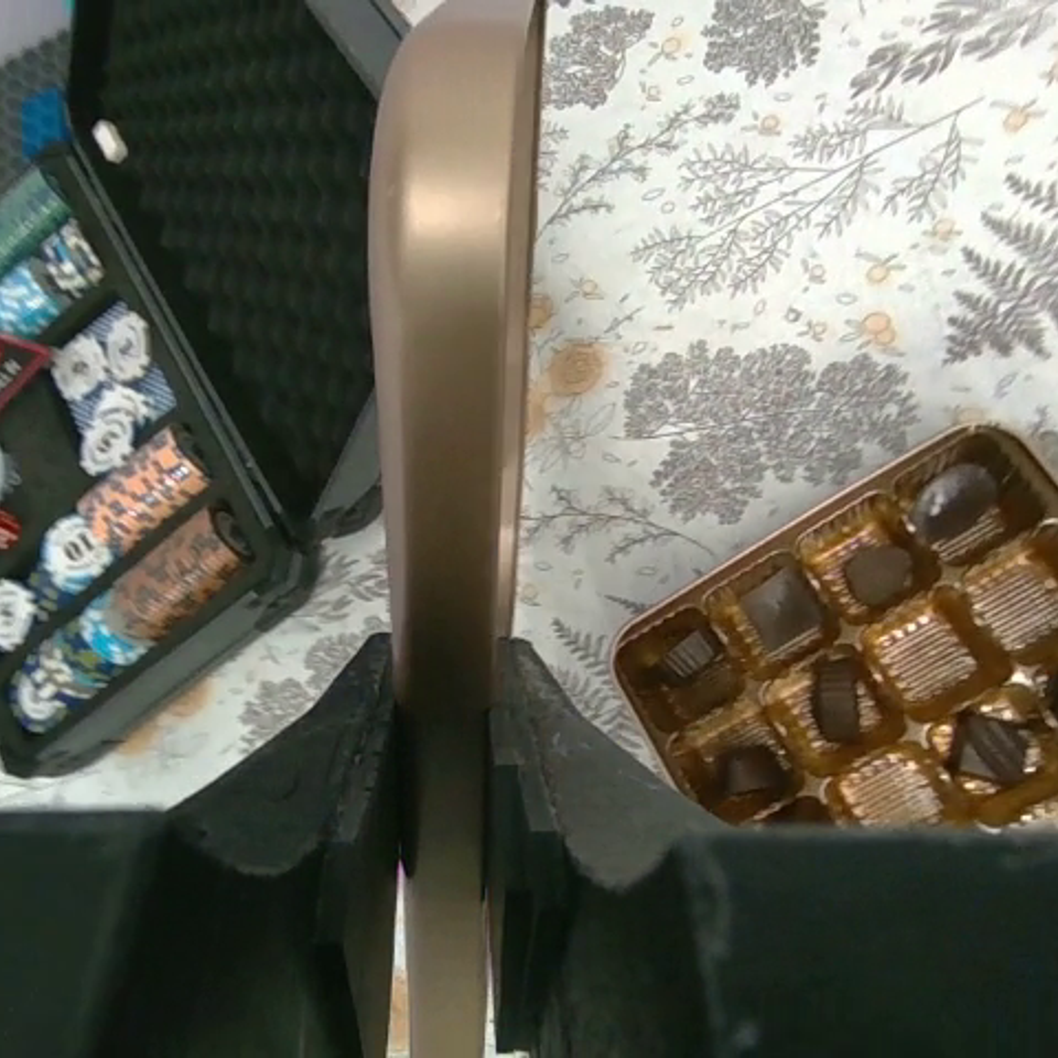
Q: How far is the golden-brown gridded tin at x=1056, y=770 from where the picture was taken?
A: 36.1 cm
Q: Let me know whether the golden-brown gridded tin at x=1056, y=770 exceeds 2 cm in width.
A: yes
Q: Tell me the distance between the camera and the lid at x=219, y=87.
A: 45.0 cm
